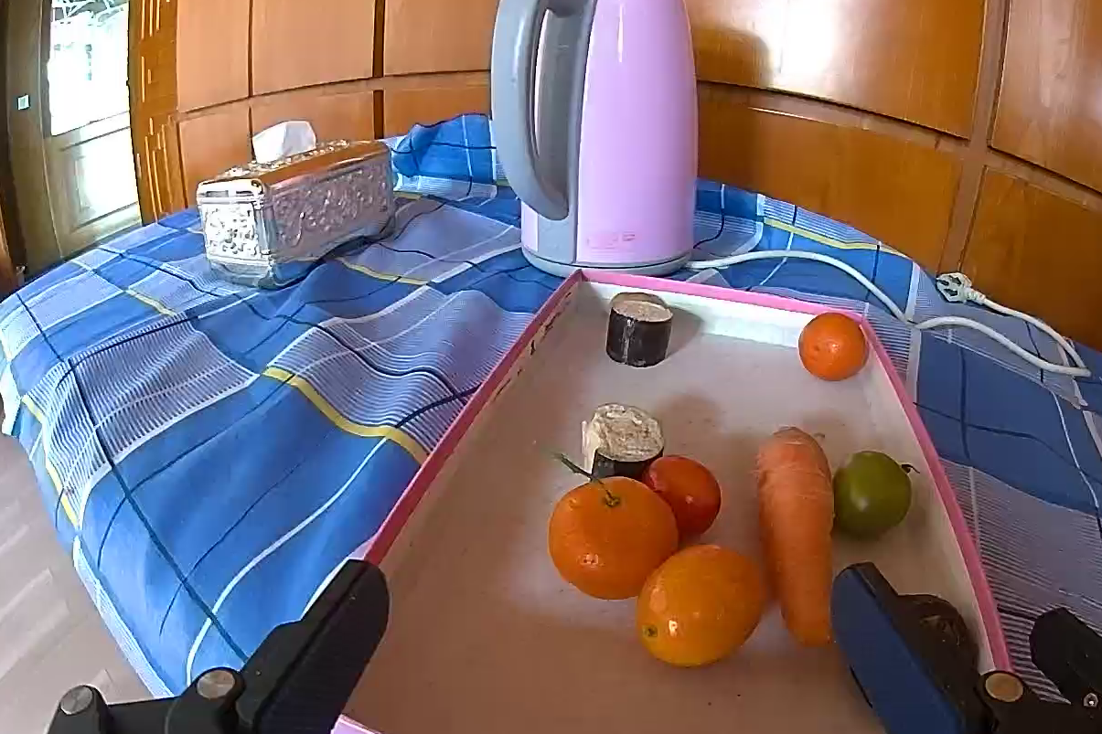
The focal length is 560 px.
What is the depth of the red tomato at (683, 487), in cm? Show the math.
Physical span ≈ 3.1 cm
Opposite edges: (663, 456), (710, 528)
Apparent span = √((710 - 663)² + (528 - 456)²) = 86 px
Depth = focal length × physical span / apparent span = 560 × 3.1 / 86 = 20.2 cm
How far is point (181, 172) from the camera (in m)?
0.98
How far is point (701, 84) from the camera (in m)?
0.52
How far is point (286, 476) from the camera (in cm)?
20.9
